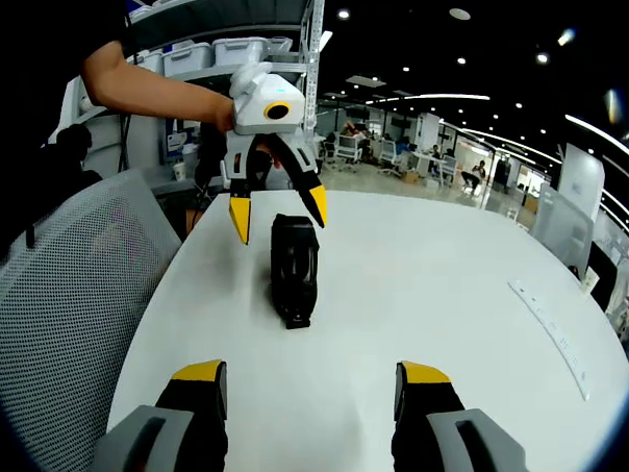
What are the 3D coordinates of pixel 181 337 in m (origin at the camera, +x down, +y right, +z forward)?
(0.098, -0.134, 0.175)

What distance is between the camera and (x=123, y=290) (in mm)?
194

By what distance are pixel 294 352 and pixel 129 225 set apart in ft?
0.915

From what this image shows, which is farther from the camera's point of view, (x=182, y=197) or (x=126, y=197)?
(x=182, y=197)

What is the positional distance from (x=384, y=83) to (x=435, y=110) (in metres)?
1.447

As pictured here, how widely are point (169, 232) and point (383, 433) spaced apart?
1.319ft

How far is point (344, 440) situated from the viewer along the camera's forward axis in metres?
0.107

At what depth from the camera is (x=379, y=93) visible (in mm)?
4427

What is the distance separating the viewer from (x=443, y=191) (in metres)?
3.963

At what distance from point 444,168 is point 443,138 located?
0.991m

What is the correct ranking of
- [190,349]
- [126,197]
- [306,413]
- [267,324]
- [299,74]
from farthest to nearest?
[299,74] > [126,197] > [267,324] > [190,349] > [306,413]

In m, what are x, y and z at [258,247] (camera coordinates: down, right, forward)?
(0.017, -0.087, 0.336)

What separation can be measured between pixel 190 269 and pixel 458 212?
30.59 inches

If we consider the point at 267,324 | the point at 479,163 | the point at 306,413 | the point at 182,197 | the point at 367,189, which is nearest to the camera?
the point at 306,413

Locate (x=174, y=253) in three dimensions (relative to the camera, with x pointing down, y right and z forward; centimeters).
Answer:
(2.5, -23.6, 31.8)

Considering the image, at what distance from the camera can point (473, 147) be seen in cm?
399.6

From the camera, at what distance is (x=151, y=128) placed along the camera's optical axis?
1701 mm

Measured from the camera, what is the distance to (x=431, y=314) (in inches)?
8.99

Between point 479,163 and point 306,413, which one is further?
point 479,163

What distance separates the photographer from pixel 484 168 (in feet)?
12.733

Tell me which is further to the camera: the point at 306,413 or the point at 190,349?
the point at 190,349

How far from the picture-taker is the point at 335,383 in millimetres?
153

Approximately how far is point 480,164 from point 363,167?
113.60 inches
